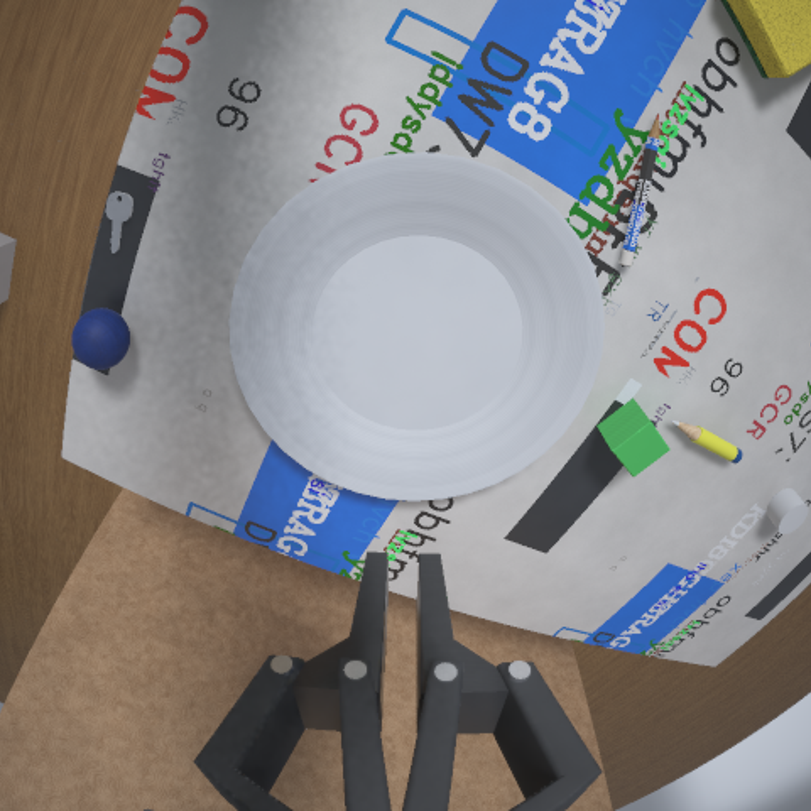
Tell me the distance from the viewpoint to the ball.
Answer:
About 29.1 centimeters.
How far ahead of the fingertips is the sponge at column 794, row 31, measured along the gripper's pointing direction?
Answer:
About 19.6 centimeters along the axis.
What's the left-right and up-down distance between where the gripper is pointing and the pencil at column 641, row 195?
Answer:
Translate 14.5 centimeters right and 8.7 centimeters up.
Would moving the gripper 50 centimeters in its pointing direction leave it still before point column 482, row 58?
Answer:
no
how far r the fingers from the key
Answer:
About 29.5 centimeters straight-line.
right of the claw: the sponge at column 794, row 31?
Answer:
yes
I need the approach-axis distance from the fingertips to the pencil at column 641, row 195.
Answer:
It's 21.5 centimeters.
